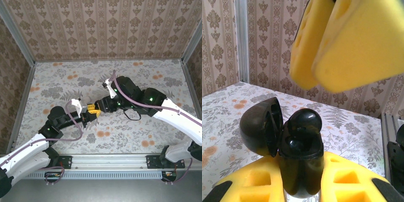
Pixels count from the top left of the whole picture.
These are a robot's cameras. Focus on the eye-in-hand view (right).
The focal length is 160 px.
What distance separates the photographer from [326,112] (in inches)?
26.59

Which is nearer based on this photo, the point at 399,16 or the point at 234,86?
the point at 399,16

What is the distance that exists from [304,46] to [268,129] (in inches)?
2.01

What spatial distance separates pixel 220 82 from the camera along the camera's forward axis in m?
0.79

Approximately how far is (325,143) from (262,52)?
572 mm

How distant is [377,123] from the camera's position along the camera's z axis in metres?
0.65

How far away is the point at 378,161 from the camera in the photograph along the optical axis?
463 mm

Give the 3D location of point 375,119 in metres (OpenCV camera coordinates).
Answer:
(0.291, 0.076, 0.667)

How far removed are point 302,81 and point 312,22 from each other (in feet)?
0.11

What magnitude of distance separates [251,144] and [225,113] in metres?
0.57

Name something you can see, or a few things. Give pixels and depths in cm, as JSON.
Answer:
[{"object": "black earbud", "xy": [306, 121], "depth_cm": 8.0}, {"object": "charging case", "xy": [301, 168], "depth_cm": 7.6}]

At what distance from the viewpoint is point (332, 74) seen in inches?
2.55

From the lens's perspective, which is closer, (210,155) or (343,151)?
(210,155)

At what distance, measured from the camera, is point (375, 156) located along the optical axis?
1.568 ft

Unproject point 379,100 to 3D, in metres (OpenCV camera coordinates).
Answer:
(0.326, -0.001, 0.709)

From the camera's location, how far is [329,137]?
1.748 ft

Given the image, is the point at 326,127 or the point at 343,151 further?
the point at 326,127

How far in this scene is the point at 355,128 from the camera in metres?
0.59
